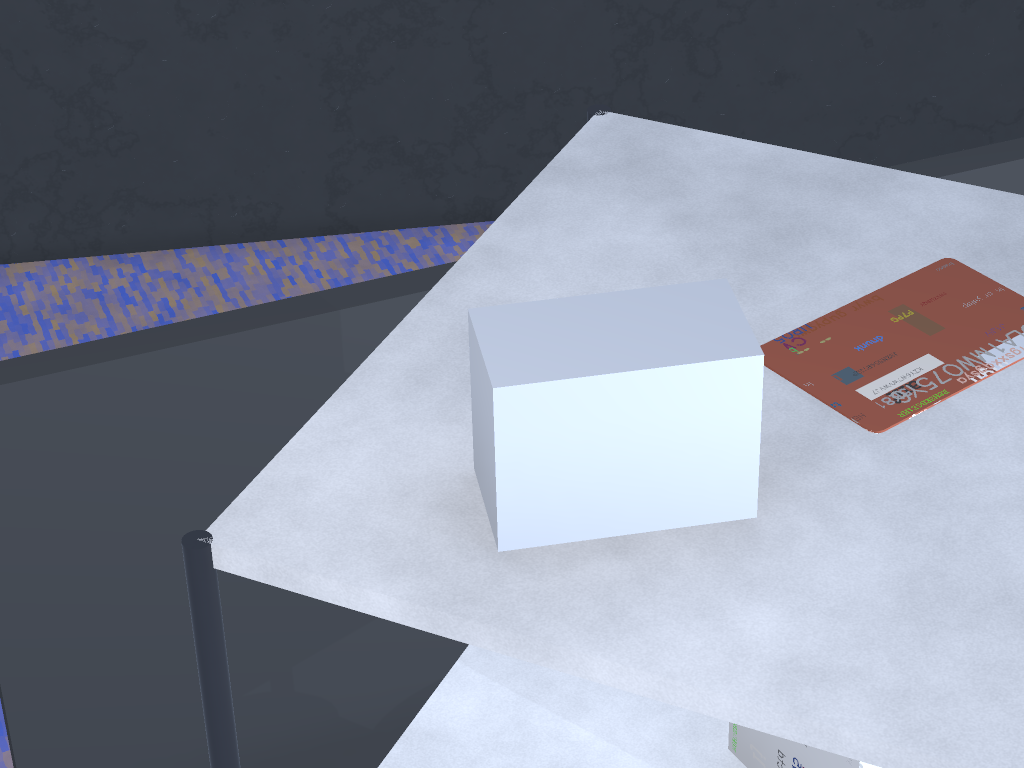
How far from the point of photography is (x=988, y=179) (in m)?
1.23

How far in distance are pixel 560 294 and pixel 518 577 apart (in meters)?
0.14

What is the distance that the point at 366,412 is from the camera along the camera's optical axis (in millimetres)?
682

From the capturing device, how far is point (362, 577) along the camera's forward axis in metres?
0.62

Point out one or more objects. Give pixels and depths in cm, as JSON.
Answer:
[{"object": "block", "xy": [615, 413], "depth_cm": 60.9}]

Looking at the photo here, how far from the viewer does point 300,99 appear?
10.776 ft

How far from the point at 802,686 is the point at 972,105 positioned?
2.96 m

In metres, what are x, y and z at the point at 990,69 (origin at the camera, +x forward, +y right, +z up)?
(3.407, 0.691, 0.454)

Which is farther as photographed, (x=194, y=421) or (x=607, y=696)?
(x=194, y=421)

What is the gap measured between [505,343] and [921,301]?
0.550ft

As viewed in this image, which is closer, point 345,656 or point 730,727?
point 730,727

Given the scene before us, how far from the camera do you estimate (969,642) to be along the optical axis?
59.3cm

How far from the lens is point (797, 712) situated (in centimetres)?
57.3

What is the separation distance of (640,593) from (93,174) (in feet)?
9.14

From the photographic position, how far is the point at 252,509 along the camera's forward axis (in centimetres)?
64.5

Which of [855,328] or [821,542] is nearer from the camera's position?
[821,542]

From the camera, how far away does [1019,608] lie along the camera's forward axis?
1.980 feet

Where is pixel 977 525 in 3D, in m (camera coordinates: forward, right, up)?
(0.632, 0.125, -0.038)
